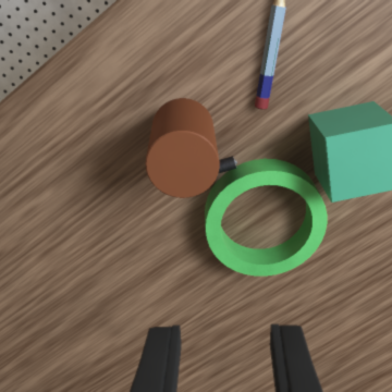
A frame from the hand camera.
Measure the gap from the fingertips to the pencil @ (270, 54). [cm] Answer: 25.0 cm.
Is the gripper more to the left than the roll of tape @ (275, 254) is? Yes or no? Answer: Yes.
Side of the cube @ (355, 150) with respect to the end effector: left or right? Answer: Right.
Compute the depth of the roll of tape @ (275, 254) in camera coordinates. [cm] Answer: 41.8 cm.
